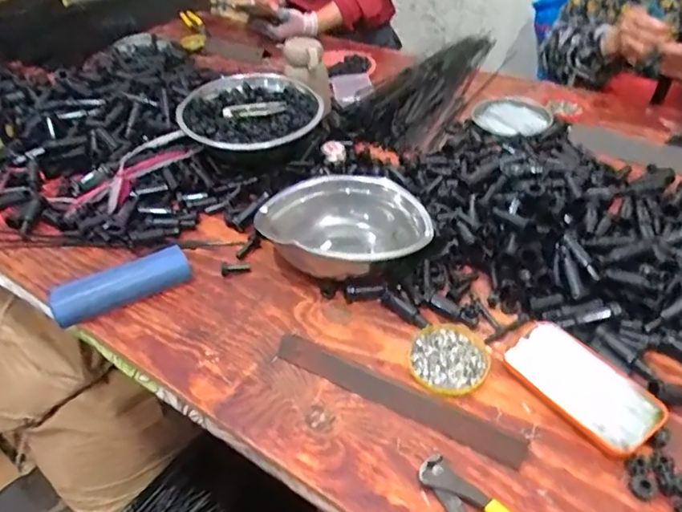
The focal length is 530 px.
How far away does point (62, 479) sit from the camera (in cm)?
111.8

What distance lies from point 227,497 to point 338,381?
0.654 m

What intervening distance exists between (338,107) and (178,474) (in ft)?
2.755

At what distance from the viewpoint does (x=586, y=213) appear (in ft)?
2.236

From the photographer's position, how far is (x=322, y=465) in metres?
0.488

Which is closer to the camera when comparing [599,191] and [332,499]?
[332,499]

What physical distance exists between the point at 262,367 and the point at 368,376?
0.116 m

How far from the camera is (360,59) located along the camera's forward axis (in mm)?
1181

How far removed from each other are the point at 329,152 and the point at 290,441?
19.08 inches

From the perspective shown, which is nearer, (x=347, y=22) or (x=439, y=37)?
(x=347, y=22)

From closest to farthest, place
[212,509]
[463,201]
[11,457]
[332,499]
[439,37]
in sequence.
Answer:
[332,499]
[463,201]
[212,509]
[11,457]
[439,37]

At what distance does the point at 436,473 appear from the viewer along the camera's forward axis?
0.465 m

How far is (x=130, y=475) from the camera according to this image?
3.668 feet

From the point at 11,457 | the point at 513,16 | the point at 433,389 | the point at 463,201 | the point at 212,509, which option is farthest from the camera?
the point at 513,16

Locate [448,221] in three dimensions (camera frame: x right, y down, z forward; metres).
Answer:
(0.142, -0.046, 0.702)

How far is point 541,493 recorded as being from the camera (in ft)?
1.495

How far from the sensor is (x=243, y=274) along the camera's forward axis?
27.34 inches

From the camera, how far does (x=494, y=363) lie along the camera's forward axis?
56.0cm

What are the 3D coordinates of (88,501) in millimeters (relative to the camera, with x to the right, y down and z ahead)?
(-541, 526, 1134)

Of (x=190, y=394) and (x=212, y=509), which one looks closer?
(x=190, y=394)

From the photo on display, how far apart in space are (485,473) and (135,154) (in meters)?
0.685

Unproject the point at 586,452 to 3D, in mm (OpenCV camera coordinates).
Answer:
(225, 179, 483)

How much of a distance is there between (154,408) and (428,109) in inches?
30.90
